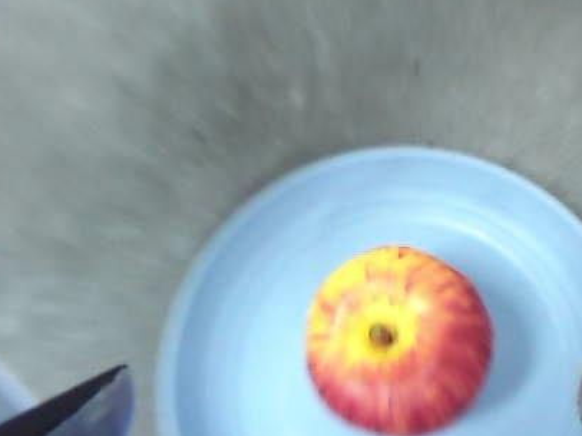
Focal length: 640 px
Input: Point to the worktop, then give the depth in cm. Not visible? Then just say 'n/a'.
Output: (68, 103), 39.7 centimetres
